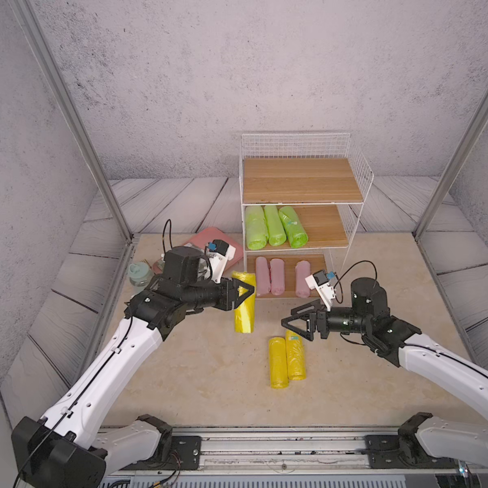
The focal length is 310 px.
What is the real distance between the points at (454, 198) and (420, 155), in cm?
19.5
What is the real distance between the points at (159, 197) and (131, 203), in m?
0.114
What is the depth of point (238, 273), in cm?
70.0
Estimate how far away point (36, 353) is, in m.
0.757
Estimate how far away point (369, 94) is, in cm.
87.8
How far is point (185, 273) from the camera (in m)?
0.567
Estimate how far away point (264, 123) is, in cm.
94.1
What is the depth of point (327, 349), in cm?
92.7
